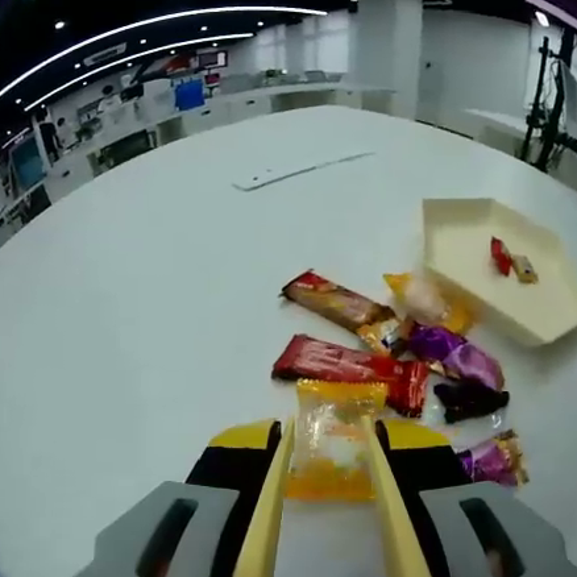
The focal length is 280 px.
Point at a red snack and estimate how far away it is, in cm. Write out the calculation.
Location: (311, 358)
Edges: (281, 355), (424, 391)
Apparent span = sqrt((424 - 281)^2 + (391 - 355)^2) = 147 px
Actual span: about 9.3 cm
Depth = focal length * actual span / apparent span = 280 * 9.3 / 147 = 17.7 cm
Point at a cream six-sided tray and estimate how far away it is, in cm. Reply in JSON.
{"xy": [534, 314], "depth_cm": 20.1}
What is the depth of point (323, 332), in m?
0.200
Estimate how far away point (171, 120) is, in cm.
170.0
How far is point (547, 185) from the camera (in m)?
0.475
